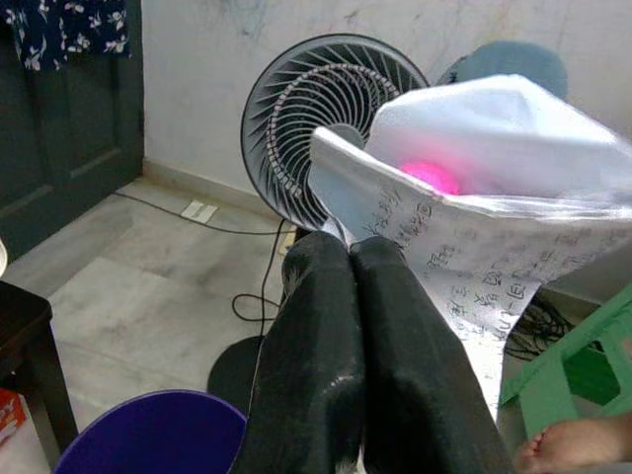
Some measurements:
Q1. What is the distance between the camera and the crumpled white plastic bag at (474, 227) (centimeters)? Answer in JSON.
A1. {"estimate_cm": 10.6}

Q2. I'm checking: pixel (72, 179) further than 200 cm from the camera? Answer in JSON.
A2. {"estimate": false}

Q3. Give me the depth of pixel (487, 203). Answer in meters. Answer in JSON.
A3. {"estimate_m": 0.105}

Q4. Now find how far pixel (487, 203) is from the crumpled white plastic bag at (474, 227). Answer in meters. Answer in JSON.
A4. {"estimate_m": 0.007}

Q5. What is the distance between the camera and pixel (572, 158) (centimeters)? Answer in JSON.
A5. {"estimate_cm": 10.7}

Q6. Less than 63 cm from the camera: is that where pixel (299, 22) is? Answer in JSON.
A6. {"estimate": false}

